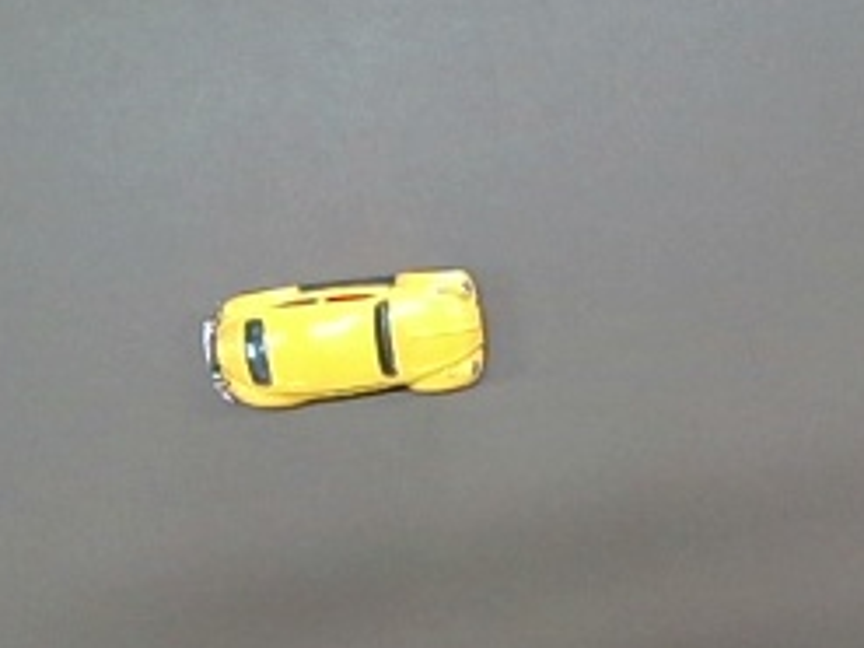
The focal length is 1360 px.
Measure the width of the yellow beetle car at <288, 348> from the image. (in centimetres) A rough figure will do. Leave out the unit. -> 4
How far does the yellow beetle car at <288, 348> extend at its longest, in centimetres? A rough figure will do. Leave out the unit. -> 11
